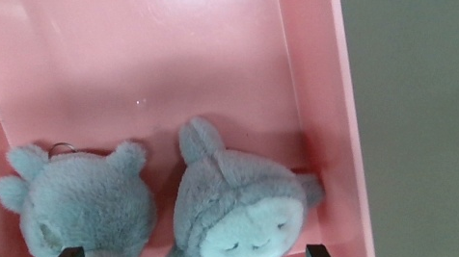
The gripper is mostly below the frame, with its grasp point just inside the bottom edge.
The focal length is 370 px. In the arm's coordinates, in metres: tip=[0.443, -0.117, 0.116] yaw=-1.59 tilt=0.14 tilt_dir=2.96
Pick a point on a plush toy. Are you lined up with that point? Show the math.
Plush toy: at (242, 206)
Where the gripper would land: (203, 189)
Offset right in the picture ≈ 0.023 m
Offset up in the picture ≈ -0.009 m
Picture right, in the arm's axes = (cos(yaw), sin(yaw)) = (cos(-1.59), sin(-1.59)) = (-0.019, -1.000)
Picture up, in the arm's axes = (-sin(yaw), cos(yaw)) = (1.000, -0.019)
Move = offset right * picture right + offset up * picture up = 0.023 * (-0.019, -1.000) + (-0.009) * (1.000, -0.019) = (-0.009, -0.023) m
Goal = tip + move = (0.443, -0.117) + (-0.009, -0.023) = (0.434, -0.140) m
Length of the move = sqrt((-0.009)^2 + (-0.023)^2) = 0.025 m
Lined up (within 0.02 m)? 0.025 >= 0.02, so no
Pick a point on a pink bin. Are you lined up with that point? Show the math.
Pink bin: at (90, 16)
Where the gripper would land: (203, 189)
Offset right in the picture ≈ -0.078 m
Offset up in the picture ≈ 0.103 m
Picture right, in the arm's axes = (cos(yaw), sin(yaw)) = (cos(-1.59), sin(-1.59)) = (-0.019, -1.000)
Picture up, in the arm's axes = (-sin(yaw), cos(yaw)) = (1.000, -0.019)
Move = offset right * picture right + offset up * picture up = -0.078 * (-0.019, -1.000) + 0.103 * (1.000, -0.019) = (0.104, 0.076) m
Goal = tip + move = (0.443, -0.117) + (0.104, 0.076) = (0.547, -0.041) m
Length of the move = sqrt(0.104^2 + 0.076^2) = 0.129 m
Lined up (within 0.02 m)? 0.129 >= 0.02, so no
